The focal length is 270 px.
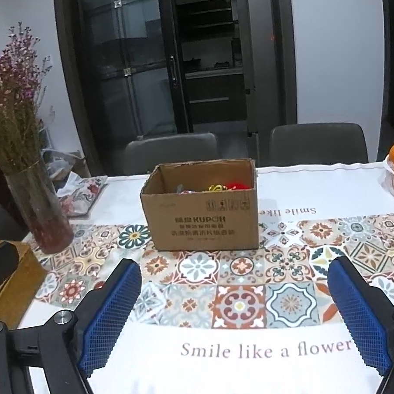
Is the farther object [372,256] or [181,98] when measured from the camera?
[181,98]

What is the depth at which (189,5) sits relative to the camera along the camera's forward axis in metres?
2.958

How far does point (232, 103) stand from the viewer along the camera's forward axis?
3.396 m

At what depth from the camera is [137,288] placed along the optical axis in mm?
118

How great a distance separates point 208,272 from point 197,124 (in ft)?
10.732

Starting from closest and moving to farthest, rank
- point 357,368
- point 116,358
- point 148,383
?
point 357,368
point 148,383
point 116,358

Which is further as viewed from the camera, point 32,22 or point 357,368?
point 32,22

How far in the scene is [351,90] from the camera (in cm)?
134.8

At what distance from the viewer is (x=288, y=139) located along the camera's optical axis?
87.9cm

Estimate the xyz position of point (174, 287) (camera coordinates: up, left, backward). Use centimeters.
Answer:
(-17.8, 4.7, -51.0)

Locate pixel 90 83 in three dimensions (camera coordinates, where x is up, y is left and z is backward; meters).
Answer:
(0.822, 0.815, -1.768)

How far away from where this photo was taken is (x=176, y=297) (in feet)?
1.604

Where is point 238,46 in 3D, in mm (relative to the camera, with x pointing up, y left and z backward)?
(2076, -526, -3273)

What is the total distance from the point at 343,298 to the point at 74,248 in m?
0.699

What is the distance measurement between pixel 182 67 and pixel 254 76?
0.489 m

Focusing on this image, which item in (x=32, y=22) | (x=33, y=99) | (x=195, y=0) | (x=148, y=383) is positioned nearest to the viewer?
(x=148, y=383)

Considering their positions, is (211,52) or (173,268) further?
(211,52)

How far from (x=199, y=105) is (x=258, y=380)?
3512 mm

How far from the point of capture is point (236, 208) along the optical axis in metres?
0.507

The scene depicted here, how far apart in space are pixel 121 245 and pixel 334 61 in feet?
4.867

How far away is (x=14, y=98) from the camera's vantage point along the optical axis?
0.462m

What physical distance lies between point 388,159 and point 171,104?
1442 mm

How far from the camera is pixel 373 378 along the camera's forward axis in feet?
0.868
